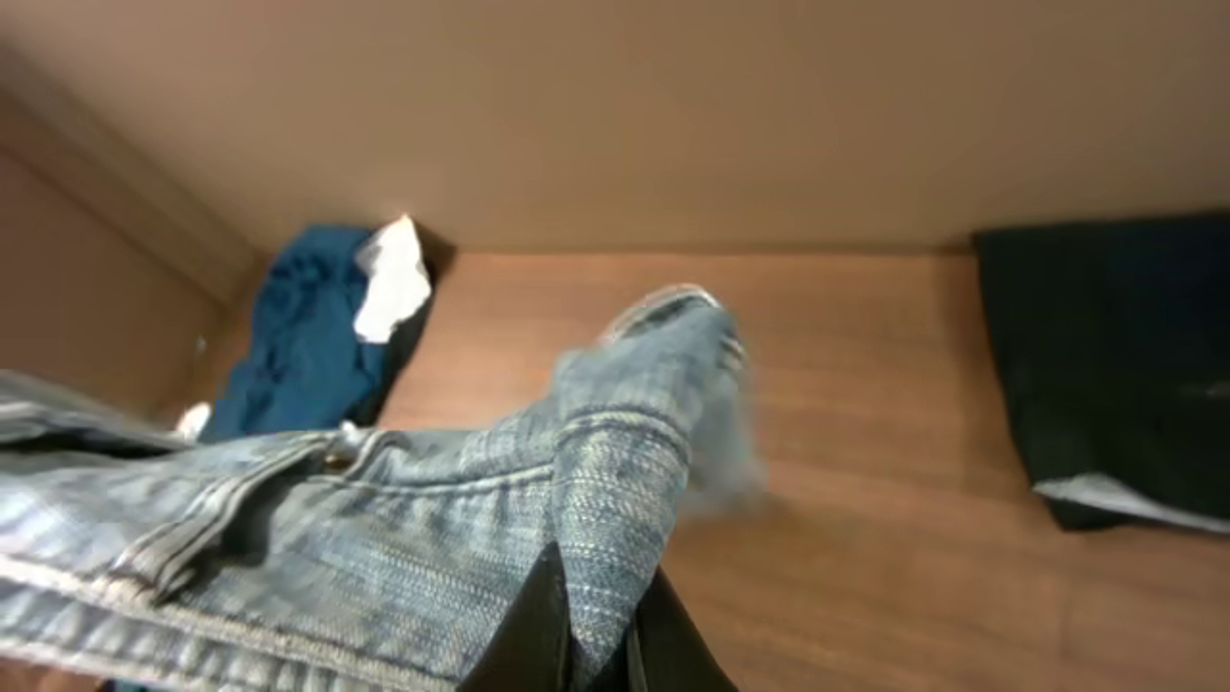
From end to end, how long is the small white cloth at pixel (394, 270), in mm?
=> 151 millimeters.
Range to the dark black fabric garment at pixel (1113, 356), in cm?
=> 44.2 centimeters.
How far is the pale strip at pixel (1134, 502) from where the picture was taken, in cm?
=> 41.2 centimeters.
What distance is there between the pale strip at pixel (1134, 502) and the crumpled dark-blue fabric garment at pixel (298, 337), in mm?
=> 884 millimeters.
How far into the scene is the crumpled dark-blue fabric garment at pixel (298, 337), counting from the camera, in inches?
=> 32.9 inches.
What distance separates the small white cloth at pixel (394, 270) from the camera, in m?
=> 0.829 meters.
